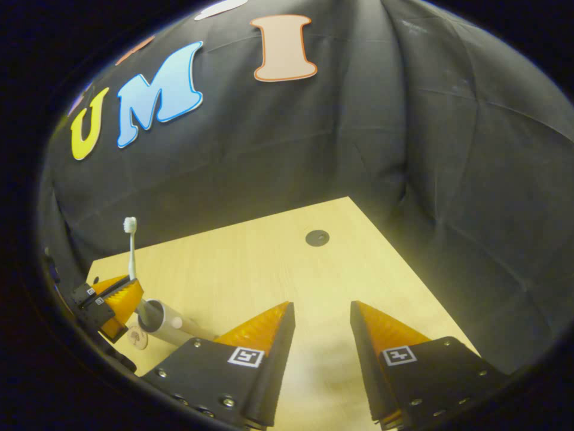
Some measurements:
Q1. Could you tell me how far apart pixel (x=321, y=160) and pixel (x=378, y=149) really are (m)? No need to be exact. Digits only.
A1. 0.16

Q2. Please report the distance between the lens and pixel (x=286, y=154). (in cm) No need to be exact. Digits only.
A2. 48

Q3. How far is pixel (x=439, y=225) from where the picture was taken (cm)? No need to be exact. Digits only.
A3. 39

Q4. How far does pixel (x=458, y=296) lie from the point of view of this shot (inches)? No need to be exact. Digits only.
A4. 12

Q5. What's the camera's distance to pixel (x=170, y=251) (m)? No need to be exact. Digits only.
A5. 0.48

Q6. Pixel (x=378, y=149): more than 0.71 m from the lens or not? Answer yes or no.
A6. no

